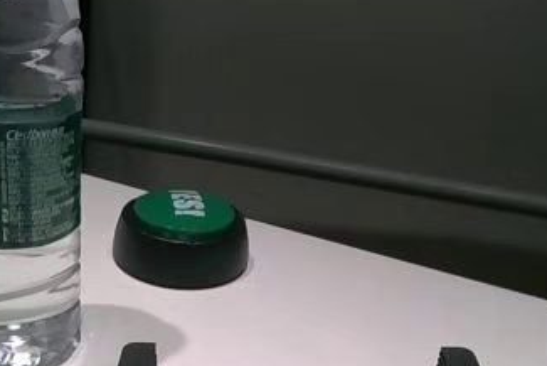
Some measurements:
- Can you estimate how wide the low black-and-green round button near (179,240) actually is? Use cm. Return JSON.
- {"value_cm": 8.1}
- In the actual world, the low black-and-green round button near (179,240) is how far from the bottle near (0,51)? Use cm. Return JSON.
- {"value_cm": 18.0}
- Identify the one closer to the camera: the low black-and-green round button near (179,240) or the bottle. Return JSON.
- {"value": "bottle"}
